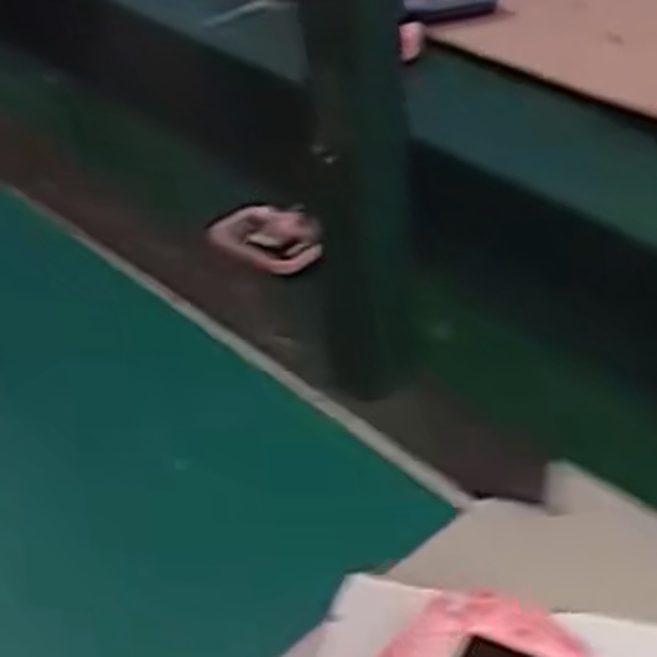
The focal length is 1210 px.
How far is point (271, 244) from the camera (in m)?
0.895
